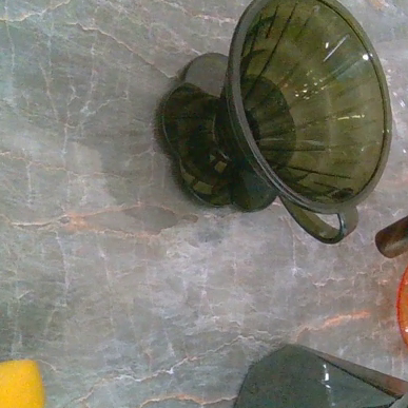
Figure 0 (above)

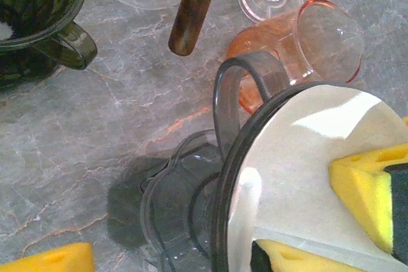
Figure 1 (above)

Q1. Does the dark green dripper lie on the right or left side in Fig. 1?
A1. left

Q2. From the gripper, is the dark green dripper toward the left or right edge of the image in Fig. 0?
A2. right

